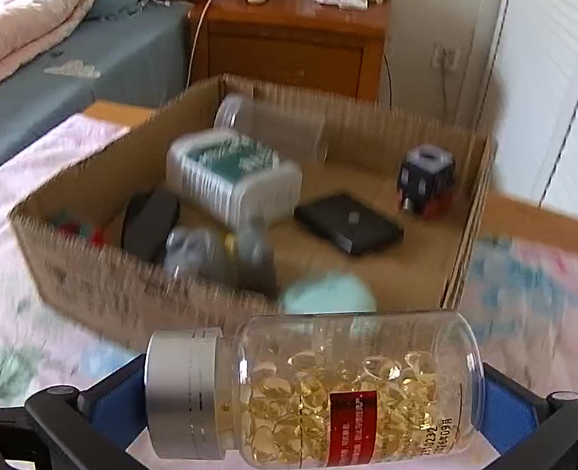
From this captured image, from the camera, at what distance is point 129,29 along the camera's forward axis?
1043 millimetres

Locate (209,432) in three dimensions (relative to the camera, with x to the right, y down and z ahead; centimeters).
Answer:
(-1.8, 4.3, 10.3)

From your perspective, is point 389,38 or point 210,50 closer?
point 210,50

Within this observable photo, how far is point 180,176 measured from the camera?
1.161 ft

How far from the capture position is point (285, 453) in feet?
0.338

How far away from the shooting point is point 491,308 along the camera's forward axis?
32.3 cm

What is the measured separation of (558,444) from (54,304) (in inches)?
11.99

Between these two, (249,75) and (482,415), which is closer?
(482,415)

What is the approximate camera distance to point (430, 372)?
0.104 m

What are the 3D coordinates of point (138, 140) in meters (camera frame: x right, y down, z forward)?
(-0.114, -0.071, 0.362)

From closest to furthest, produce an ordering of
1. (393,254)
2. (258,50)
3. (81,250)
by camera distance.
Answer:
(81,250)
(393,254)
(258,50)

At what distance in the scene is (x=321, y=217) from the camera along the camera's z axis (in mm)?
354

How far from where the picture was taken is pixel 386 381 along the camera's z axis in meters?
0.102

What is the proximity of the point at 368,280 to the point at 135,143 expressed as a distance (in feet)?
0.646

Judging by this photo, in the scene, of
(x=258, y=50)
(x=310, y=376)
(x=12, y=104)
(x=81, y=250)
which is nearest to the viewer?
(x=310, y=376)

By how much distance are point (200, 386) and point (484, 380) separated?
0.065 metres

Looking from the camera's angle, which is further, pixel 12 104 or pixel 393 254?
pixel 12 104

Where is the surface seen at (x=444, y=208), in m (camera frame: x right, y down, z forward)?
(0.122, -0.021, 0.380)

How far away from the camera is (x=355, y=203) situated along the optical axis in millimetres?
371

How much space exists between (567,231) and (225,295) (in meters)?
0.332

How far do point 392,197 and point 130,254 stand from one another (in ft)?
0.693

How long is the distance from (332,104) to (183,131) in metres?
0.127

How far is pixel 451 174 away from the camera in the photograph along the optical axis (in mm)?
361
